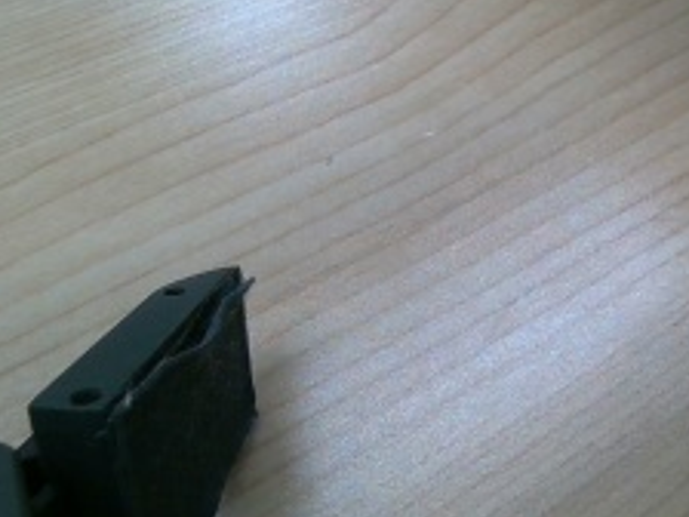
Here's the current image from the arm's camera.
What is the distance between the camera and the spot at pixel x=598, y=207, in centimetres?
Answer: Roughly 11.4 cm
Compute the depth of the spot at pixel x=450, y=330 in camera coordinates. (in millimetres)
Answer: Roughly 106 mm
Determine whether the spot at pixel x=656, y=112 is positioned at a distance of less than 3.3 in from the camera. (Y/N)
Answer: N
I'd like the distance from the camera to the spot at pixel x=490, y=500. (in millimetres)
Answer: Roughly 92 mm
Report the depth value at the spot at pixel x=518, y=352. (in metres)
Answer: Roughly 0.102 m
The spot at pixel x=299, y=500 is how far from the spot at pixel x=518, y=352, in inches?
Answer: Roughly 1.6 in
